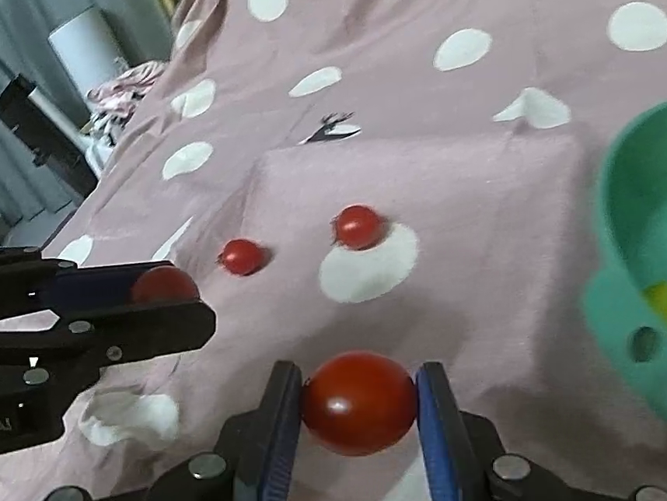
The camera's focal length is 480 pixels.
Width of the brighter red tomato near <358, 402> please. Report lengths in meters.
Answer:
About 0.026 m
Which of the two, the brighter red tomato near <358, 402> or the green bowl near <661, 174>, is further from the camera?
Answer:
The green bowl
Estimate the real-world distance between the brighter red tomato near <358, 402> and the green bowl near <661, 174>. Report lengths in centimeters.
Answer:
About 21.2 cm
